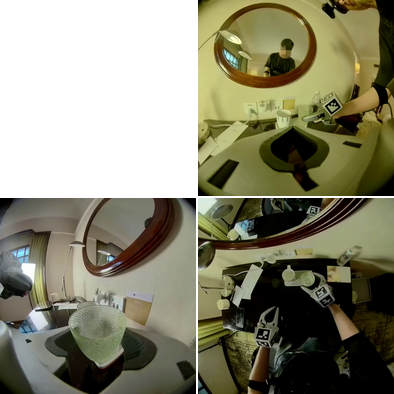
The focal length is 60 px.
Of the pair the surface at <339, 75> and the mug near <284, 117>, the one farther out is the surface at <339, 75>.
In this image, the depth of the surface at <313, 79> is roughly 52.3 cm.
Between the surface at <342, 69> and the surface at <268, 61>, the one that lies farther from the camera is the surface at <342, 69>.
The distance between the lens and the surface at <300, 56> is 39.1 cm.
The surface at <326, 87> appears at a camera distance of 65.0 cm.
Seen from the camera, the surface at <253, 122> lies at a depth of 33.2 cm.
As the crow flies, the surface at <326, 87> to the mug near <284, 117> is 61.3 cm.
